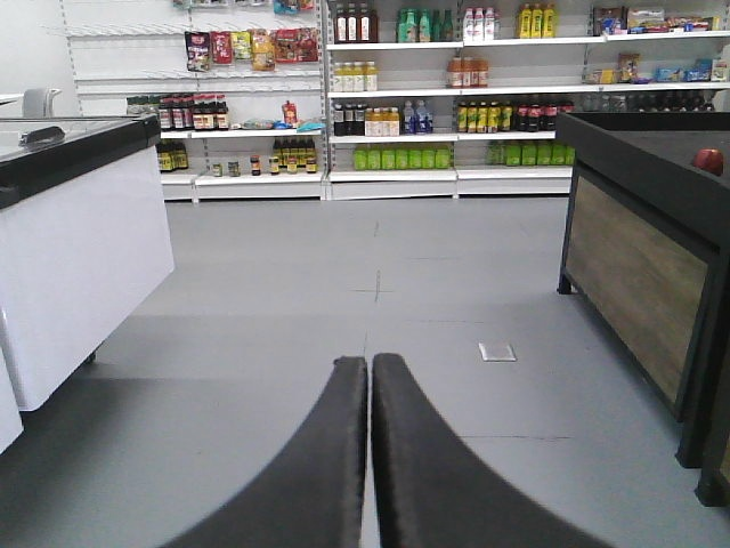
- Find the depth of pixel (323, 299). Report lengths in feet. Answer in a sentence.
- Pixel (323, 299) sits about 8.1 ft away.
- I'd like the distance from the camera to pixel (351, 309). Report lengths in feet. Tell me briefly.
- Depth: 7.8 ft.
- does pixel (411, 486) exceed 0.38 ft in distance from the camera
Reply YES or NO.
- NO.
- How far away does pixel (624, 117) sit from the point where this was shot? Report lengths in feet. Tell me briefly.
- Close to 7.2 ft.
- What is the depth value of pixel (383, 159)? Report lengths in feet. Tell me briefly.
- 13.5 ft, roughly.
